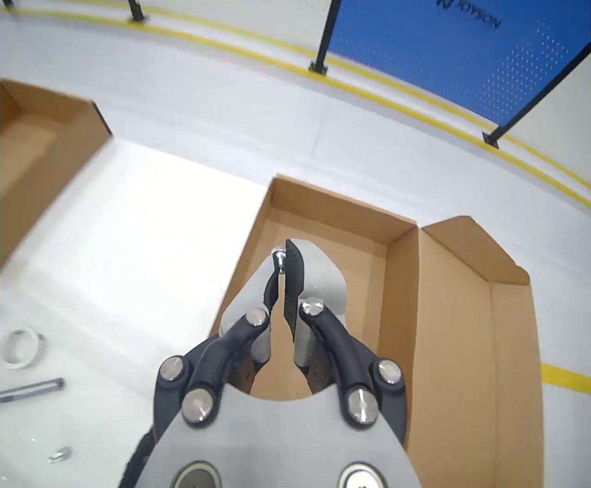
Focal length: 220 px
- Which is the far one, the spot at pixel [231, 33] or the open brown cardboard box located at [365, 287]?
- The spot at pixel [231, 33].
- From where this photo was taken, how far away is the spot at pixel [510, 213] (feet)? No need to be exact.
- 4 ft.
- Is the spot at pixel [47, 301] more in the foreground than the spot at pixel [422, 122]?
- Yes.
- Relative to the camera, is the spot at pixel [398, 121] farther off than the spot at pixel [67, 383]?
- Yes.
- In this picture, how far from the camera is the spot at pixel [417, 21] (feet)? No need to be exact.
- 4 ft.
